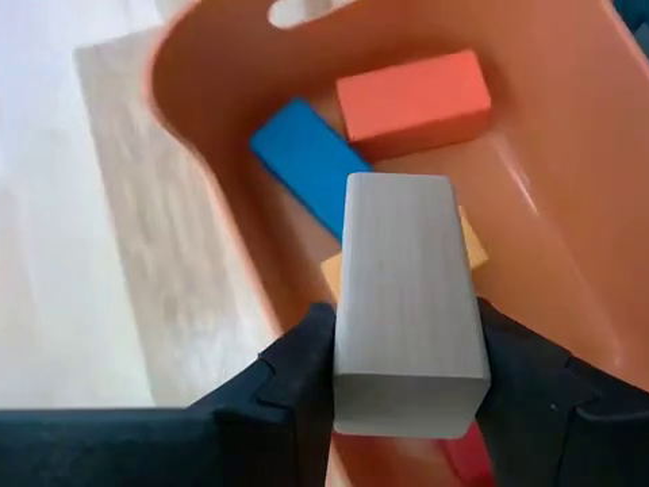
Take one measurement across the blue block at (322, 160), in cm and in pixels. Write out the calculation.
Actual size ≈ 3.1 cm
Opposite edges: (291, 193), (344, 139)
Apparent size = √((344 − 291)² + (193 − 139)²) = 76 px
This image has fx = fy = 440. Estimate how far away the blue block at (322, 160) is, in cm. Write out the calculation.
Distance = focal length × actual size / apparent size = 440 × 3.1 / 76 = 17.9 cm
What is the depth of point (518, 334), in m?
0.08
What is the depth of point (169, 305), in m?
0.20
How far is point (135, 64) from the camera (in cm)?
22.0
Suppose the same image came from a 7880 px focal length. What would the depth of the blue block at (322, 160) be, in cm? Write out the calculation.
Distance = focal length × actual size / apparent size = 7880 × 3.1 / 76 = 321.4 cm
